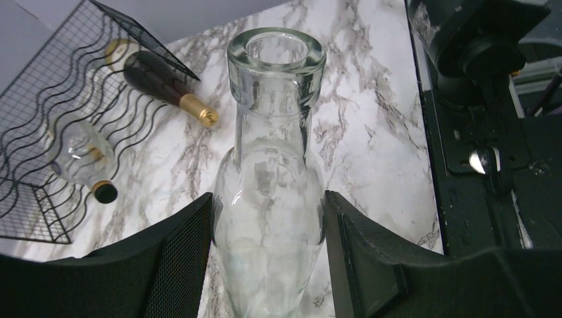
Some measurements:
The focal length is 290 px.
Q: I'd like the distance from the camera to the spot at (483, 209). Use centimeters.
A: 27.3 cm
Q: Does the gap between the lens and the spot at (164, 226) exceed 15 cm? Answer yes or no.
A: no
Q: Compared with the spot at (513, 126), is the spot at (113, 55) closer to the camera? Answer yes or no.
A: no
Q: The spot at (173, 154) to the spot at (146, 108), how far, in centimeters?
A: 13.1 cm
